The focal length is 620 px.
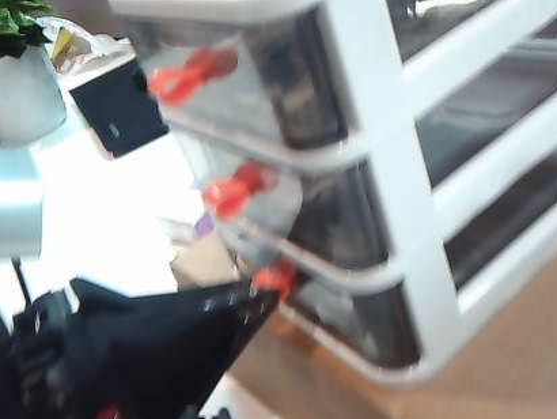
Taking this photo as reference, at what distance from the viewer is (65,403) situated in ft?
0.691

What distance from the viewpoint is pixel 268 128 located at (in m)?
0.205

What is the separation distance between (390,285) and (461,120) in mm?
68

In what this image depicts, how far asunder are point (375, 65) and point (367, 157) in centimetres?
2.8

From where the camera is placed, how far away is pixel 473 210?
227 millimetres

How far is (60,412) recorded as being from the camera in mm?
211

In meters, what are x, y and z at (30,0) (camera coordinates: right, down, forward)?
(-0.367, -0.309, 0.904)

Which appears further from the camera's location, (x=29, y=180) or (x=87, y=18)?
(x=87, y=18)

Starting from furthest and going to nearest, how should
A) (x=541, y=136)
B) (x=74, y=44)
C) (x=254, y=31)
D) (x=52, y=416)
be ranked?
(x=74, y=44)
(x=541, y=136)
(x=52, y=416)
(x=254, y=31)

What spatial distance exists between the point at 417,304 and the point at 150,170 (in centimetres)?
54.9

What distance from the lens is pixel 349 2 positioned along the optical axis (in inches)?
6.74

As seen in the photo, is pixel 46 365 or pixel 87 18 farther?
pixel 87 18

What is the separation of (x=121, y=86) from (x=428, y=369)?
85.5 centimetres

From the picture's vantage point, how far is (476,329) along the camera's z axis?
247mm

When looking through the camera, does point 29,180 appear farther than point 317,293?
No

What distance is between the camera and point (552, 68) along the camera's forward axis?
9.84 inches

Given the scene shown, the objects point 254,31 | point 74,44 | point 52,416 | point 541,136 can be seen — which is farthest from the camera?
point 74,44

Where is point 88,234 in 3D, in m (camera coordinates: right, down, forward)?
(-0.198, 0.026, 0.644)

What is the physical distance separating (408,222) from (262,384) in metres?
0.187

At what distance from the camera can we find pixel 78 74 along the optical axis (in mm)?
1257

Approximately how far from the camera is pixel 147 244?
1.928ft

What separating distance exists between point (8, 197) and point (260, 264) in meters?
0.125

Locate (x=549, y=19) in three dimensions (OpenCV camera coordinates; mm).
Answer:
(98, -68, 224)
